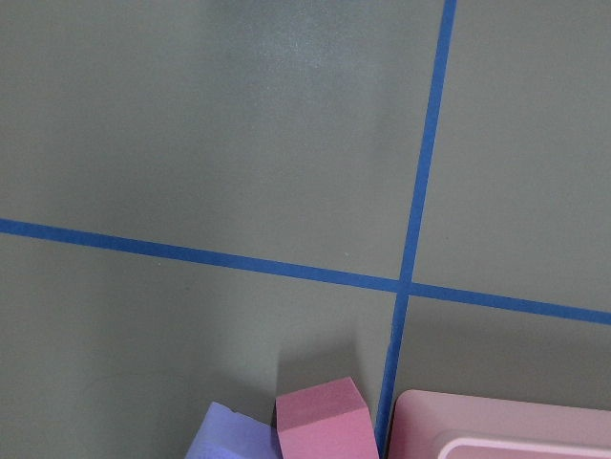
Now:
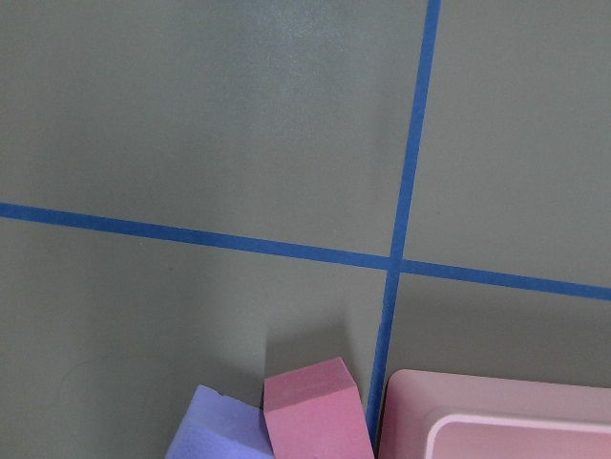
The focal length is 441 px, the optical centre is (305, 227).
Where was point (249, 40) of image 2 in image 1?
[267, 70]
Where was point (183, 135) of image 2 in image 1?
[202, 160]
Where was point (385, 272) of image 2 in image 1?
[394, 294]
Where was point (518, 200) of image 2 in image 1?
[524, 226]
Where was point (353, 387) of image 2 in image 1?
[364, 408]
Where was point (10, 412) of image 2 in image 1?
[29, 426]
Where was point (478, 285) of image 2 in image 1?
[484, 308]
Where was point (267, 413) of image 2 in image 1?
[281, 432]
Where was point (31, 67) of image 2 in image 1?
[58, 93]
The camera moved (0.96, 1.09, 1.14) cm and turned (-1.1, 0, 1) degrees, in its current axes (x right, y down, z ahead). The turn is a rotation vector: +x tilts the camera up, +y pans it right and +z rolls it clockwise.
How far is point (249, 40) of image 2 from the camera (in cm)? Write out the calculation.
Match in image 1: (267, 70)
Lens distortion: small
Without the rotation = (267, 70) rotated by (1.1, 0, -1) degrees = (264, 61)
Parallax in y = 61 - 40 = 21 px
Pixels from centre = 61 - 227 = -166 px
Depth = (focal length * move down - pixels from centre * move ahead) / parallax = (441 * 1.09 - (-166) * 1.14) / 21 = (480.69 - (-189.24)) / 21 = 669.93 / 21 = 31.9 cm
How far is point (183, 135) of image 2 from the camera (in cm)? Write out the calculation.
Match in image 1: (202, 160)
Lens distortion: small
Without the rotation = (202, 160) rotated by (1.1, 0, -1) degrees = (200, 153)
Parallax in y = 153 - 135 = 18 px
Pixels from centre = 153 - 227 = -74 px
Depth = (focal length * move down - pixels from centre * move ahead) / parallax = (441 * 1.09 - (-74) * 1.14) / 18 = (480.69 - (-84.36)) / 18 = 565.05 / 18 = 31.4 cm
